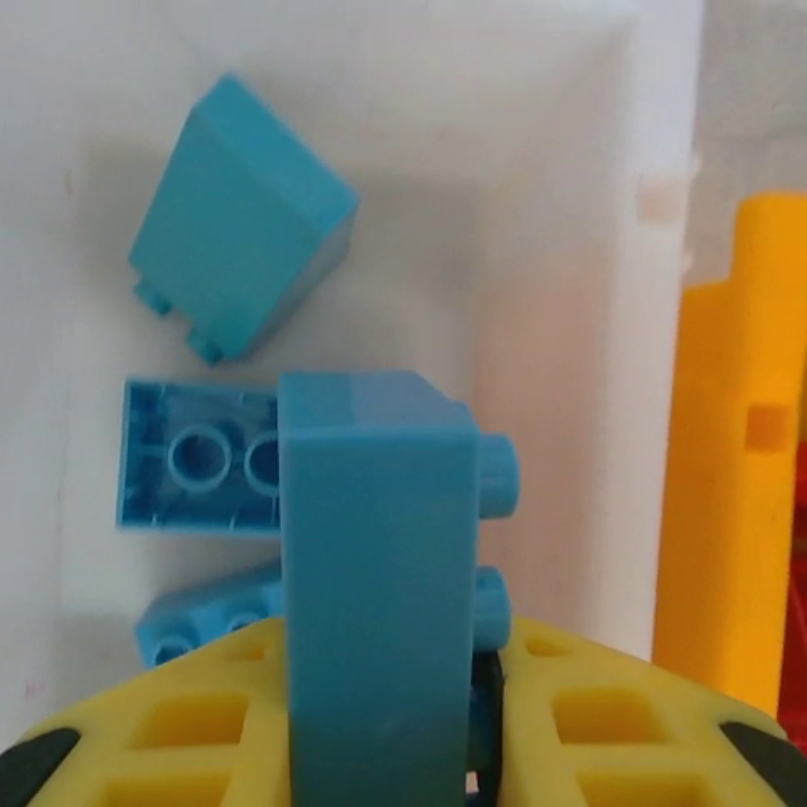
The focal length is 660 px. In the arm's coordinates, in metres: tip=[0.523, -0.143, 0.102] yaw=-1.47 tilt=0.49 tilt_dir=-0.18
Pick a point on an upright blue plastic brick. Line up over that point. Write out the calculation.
Upright blue plastic brick: pixel (374, 572)
Spot straight below the gripper: (396, 655)
Gap right in the image ≈ -0.007 m
Gap up in the image ≈ 0.020 m
Image right, in the arm's axes = (cos(yaw), sin(yaw)) = (cos(-1.47), sin(-1.47)) = (0.101, -0.995)
Image up, in the arm's axes = (-sin(yaw), cos(yaw)) = (0.995, 0.101)
Move = gap right * image right + gap up * image up = -0.007 * (0.101, -0.995) + 0.020 * (0.995, 0.101) = (0.019, 0.009) m
Target = tip + move = (0.523, -0.143) + (0.019, 0.009) = (0.542, -0.134) m
Length of the move = sqrt(0.019^2 + 0.009^2) = 0.021 m
Lined up to begin with (within 0.02 m)? 0.021 >= 0.02, so no
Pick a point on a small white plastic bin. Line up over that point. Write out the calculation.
Small white plastic bin: pixel (602, 202)
Spot straight below the gripper: (396, 655)
Gap right in the image ≈ 0.037 m
Gap up in the image ≈ 0.069 m
Image right, in the arm's axes = (cos(yaw), sin(yaw)) = (cos(-1.47), sin(-1.47)) = (0.101, -0.995)
Image up, in the arm's axes = (-sin(yaw), cos(yaw)) = (0.995, 0.101)
Move = gap right * image right + gap up * image up = 0.037 * (0.101, -0.995) + 0.069 * (0.995, 0.101) = (0.072, -0.030) m
Target = tip + move = (0.523, -0.143) + (0.072, -0.030) = (0.595, -0.173) m
Length of the move = sqrt(0.072^2 + (-0.030)^2) = 0.078 m
Lined up to begin with (within 0.02 m)? 0.078 >= 0.02, so no
